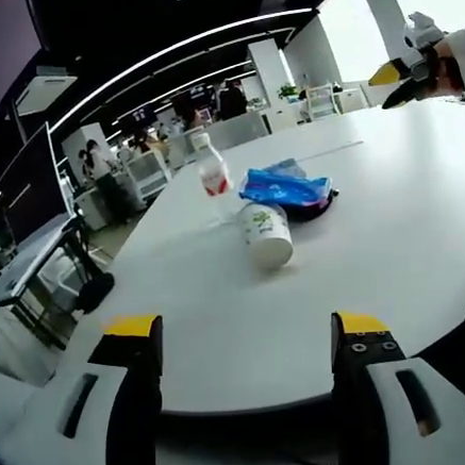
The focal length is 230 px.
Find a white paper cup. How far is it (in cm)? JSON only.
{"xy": [263, 223], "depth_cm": 28.1}
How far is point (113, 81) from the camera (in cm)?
316.1
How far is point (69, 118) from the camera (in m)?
3.29
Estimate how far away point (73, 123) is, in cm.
345.8
